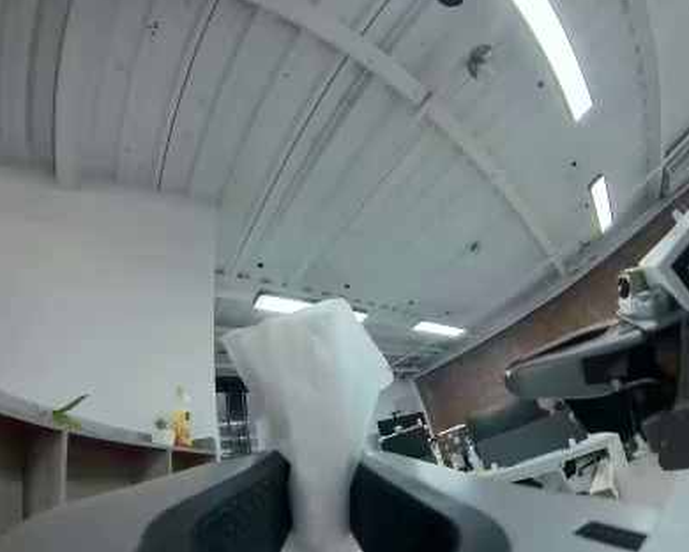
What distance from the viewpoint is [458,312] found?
4.339m

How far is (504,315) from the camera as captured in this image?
457.3 cm

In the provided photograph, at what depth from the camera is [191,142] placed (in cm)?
147.1

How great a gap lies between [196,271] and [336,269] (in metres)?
1.596

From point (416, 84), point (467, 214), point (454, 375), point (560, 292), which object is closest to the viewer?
point (416, 84)

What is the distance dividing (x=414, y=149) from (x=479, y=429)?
90.19 inches

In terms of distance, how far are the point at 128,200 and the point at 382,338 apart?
12.391 ft

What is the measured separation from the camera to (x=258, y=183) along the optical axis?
72.40 inches

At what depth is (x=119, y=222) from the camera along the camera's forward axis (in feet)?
4.093

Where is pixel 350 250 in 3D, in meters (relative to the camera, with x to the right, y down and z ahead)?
(0.062, -0.251, 2.621)

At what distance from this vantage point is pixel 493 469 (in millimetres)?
1586

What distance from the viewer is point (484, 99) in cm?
168.7

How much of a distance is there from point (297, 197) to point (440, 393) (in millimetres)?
4585

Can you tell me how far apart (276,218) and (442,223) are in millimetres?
1621

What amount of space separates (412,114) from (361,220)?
94.5 cm

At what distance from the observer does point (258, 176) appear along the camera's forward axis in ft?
5.898

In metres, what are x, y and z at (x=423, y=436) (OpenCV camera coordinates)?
(0.789, 1.494, 2.230)

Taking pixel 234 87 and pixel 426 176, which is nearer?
pixel 234 87

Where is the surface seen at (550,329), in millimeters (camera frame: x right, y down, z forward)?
(3538, 787, 3976)

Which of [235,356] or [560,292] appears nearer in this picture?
[235,356]

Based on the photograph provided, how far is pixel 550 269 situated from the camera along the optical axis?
3.841m

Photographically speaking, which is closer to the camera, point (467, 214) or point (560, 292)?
point (467, 214)

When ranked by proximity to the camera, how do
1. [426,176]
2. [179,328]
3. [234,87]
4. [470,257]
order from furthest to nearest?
[470,257], [426,176], [234,87], [179,328]
